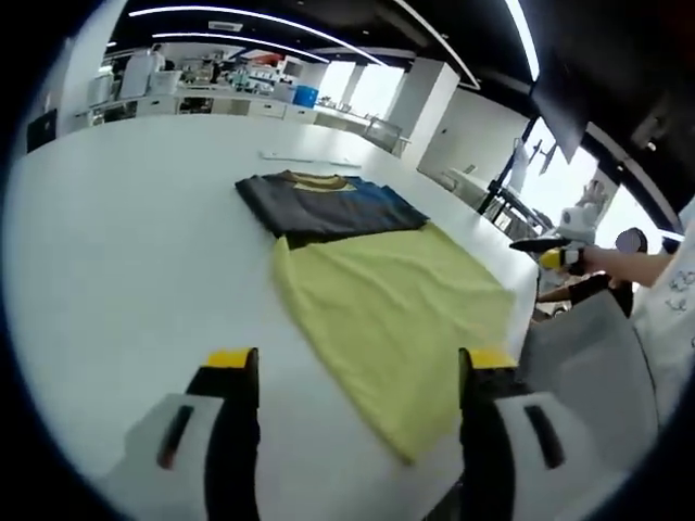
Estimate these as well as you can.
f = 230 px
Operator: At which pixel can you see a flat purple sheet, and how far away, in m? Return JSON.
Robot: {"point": null, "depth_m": null}
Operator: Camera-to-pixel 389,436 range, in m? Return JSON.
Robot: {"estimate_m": 0.124}
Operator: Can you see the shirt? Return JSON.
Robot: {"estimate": true}
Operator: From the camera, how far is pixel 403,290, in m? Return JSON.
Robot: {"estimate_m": 0.258}
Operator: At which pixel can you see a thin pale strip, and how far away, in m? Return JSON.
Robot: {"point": [310, 160], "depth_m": 0.518}
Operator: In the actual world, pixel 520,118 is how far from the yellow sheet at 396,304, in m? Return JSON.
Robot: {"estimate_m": 5.486}
